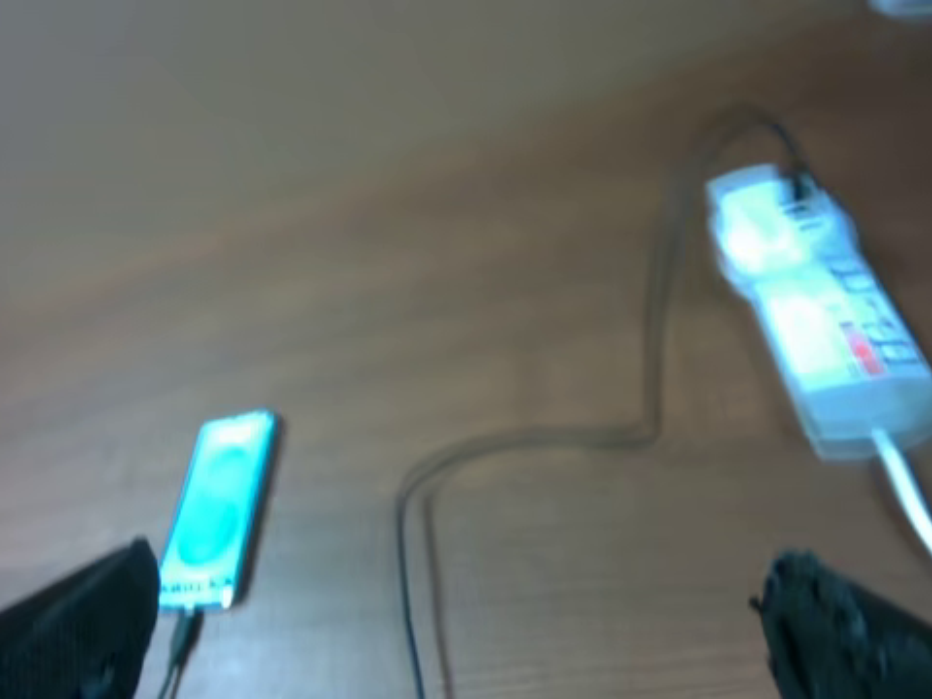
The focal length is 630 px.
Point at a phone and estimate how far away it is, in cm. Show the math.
Location: (216, 527)
Endpoints: (193, 608), (242, 414)
Size in pixels = √((242 − 193)² + (608 − 414)²) = 200 px
Real size ≈ 14.6 cm
Depth = focal length × real size / size in pixels = 630 × 14.6 / 200 = 46.0 cm
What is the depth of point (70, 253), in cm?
74.7
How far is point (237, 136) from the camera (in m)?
0.638
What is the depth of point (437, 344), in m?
0.485
